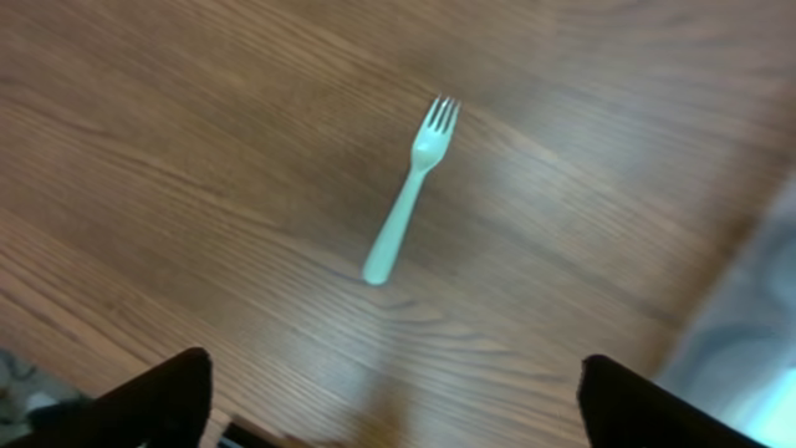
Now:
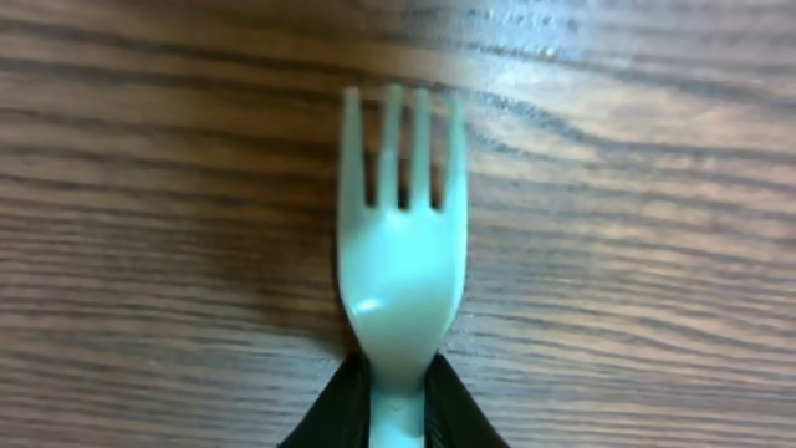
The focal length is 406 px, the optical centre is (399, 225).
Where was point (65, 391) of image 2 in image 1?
[348, 165]
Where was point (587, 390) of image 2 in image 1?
[496, 227]
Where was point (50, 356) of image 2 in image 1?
[352, 153]
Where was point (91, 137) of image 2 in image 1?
[399, 102]
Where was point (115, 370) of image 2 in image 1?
[366, 164]
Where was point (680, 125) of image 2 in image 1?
[539, 152]
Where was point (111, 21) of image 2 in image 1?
[419, 81]
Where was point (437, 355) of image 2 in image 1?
on the gripper
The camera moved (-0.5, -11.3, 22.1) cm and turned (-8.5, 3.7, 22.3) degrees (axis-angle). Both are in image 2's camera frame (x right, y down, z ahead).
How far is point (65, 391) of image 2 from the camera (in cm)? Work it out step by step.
Match in image 1: (348, 165)
Lens distortion: small
Corrected for the turn = (348, 165) rotated by (8.5, -3.7, -22.3) degrees = (288, 132)
Disparity in y = 132 - 391 = -259 px
Pixels from centre = 132 - 225 = -93 px
Depth = (focal length × move down - pixels from centre × move ahead) / disparity = (406 × (-11.3) - (-93) × 22.1) / (-259) = (-4587.8 - (-2055.3)) / (-259) = -2532.5 / (-259) = 9.8 cm
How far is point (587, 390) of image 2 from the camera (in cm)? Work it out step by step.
Match in image 1: (496, 227)
Lens distortion: small
Corrected for the turn = (496, 227) rotated by (8.5, -3.7, -22.3) degrees = (453, 136)
Disparity in y = 136 - 390 = -254 px
Pixels from centre = 136 - 225 = -89 px
Depth = (focal length × move down - pixels from centre × move ahead) / disparity = (406 × (-11.3) - (-89) × 22.1) / (-254) = (-4587.8 - (-1966.9)) / (-254) = -2620.9 / (-254) = 10.3 cm
